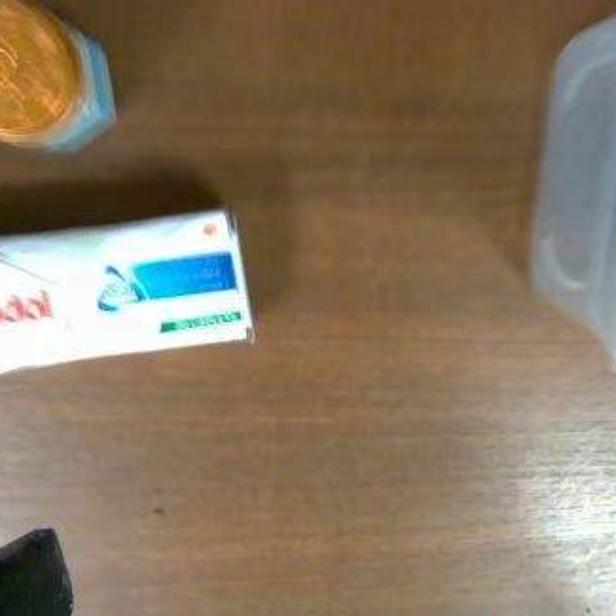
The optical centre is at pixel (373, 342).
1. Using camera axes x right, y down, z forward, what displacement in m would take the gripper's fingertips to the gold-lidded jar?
[-0.101, -0.113, 0.082]
